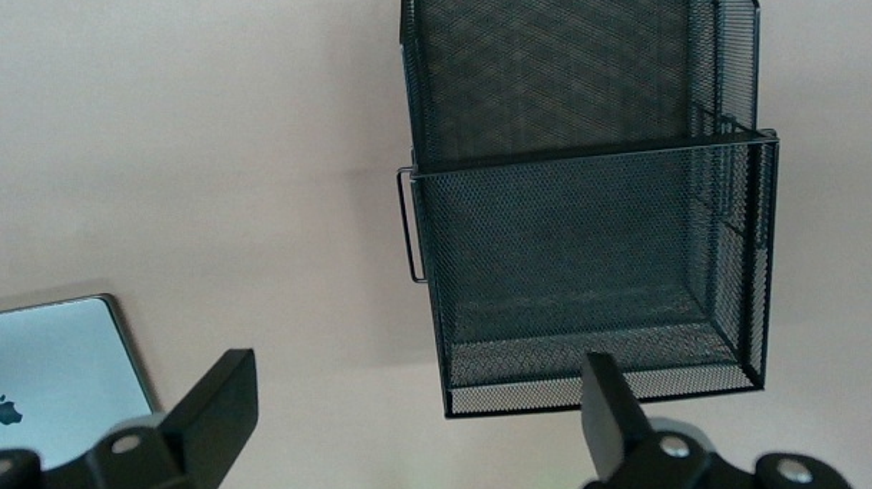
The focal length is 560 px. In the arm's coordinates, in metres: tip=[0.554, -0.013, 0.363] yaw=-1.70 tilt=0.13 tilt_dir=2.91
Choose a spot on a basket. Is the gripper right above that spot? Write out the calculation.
Basket: at (647, 77)
Spot straight below the gripper: (446, 172)
Gap right in the picture ~ 0.179 m
Gap up in the picture ~ 0.052 m
Picture right, in the arm's axes = (cos(yaw), sin(yaw)) = (cos(-1.70), sin(-1.70)) = (-0.129, -0.992)
Picture up, in the arm's axes = (-sin(yaw), cos(yaw)) = (0.992, -0.129)
Move = gap right * picture right + gap up * picture up = 0.179 * (-0.129, -0.992) + 0.052 * (0.992, -0.129) = (0.028, -0.184) m
Goal = tip + move = (0.554, -0.013) + (0.028, -0.184) = (0.582, -0.197) m
Length of the move = sqrt(0.028**2 + (-0.184)**2) = 0.186 m
Lined up (within 0.02 m)? 0.186 >= 0.02, so no
